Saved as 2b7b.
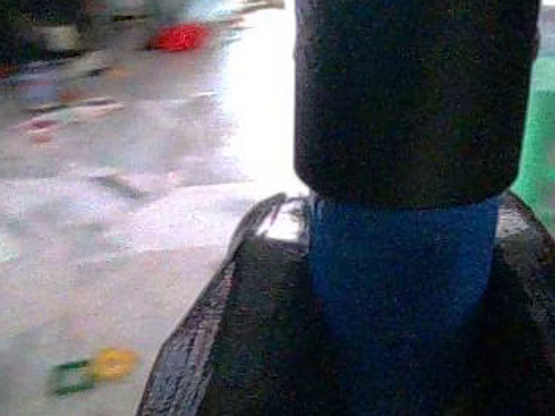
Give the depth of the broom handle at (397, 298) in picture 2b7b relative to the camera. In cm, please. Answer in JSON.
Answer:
{"result_cm": 6.4}
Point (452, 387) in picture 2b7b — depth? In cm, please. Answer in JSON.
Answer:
{"result_cm": 7.2}
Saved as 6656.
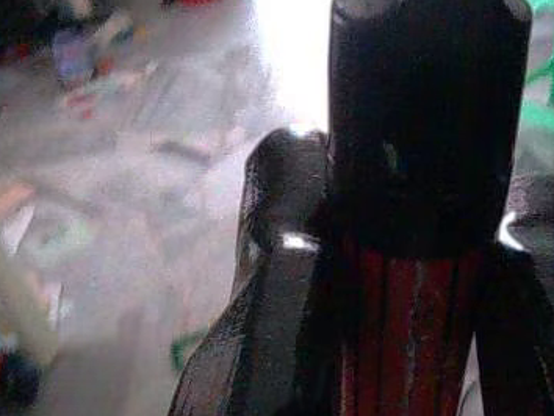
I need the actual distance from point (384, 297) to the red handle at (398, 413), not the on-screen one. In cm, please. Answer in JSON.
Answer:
{"result_cm": 2.4}
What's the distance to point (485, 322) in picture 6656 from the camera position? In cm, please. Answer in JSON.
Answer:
{"result_cm": 8.5}
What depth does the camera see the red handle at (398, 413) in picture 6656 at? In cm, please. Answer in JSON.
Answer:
{"result_cm": 9.5}
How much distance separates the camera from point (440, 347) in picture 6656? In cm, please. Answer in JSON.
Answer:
{"result_cm": 8.6}
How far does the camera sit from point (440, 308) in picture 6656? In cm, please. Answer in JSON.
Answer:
{"result_cm": 8.1}
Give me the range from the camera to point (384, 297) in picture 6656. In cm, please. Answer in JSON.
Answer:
{"result_cm": 8.1}
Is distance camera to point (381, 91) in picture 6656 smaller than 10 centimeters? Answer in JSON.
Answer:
{"result": true}
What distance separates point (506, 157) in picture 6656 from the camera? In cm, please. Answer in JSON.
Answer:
{"result_cm": 7.1}
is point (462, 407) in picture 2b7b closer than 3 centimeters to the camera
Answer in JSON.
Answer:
{"result": false}
